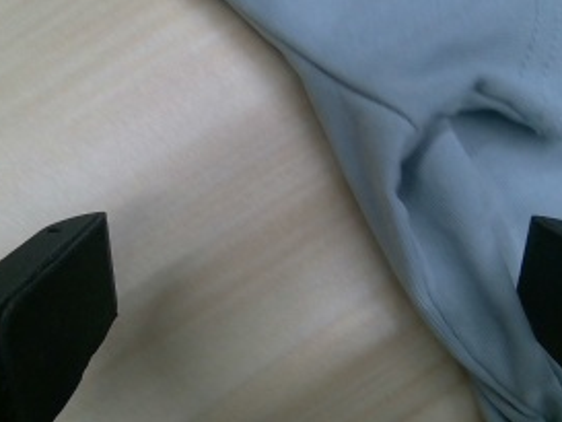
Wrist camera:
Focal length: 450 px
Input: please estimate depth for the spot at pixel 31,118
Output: 11.9 cm
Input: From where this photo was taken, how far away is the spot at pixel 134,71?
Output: 12.3 cm
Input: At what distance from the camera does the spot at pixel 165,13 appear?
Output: 12.7 cm
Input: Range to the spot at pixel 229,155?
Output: 11.8 cm
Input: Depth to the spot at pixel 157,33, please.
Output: 12.5 cm
